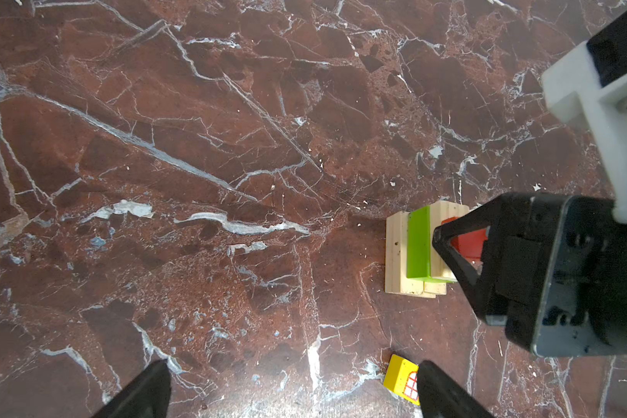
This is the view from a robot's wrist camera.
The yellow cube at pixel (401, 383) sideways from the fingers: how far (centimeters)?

9.8 centimeters right.

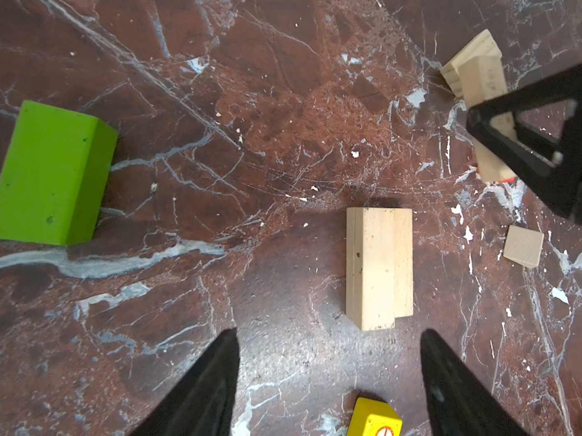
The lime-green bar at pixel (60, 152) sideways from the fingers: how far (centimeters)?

13.3 centimeters left.

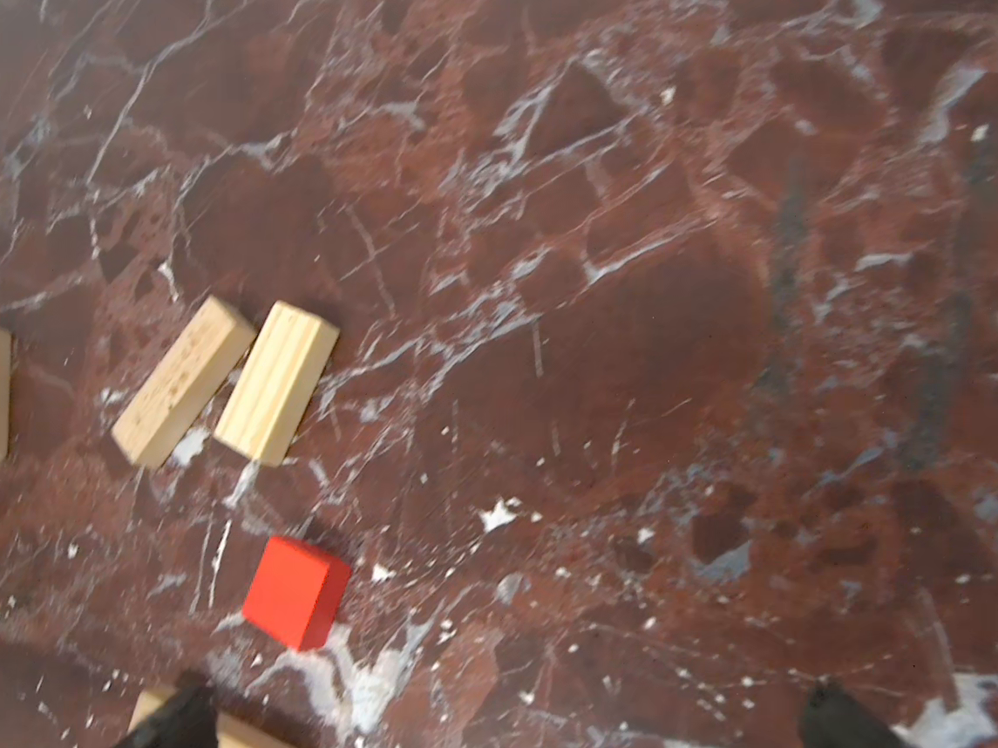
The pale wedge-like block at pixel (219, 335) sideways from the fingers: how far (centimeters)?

12.5 centimeters left.

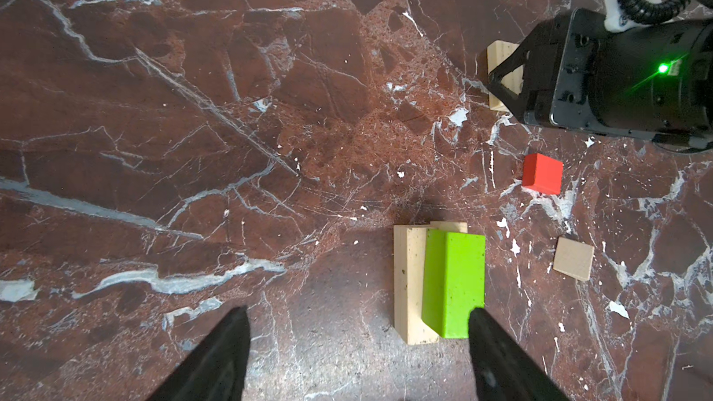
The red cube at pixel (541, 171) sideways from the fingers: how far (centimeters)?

16.9 centimeters right.

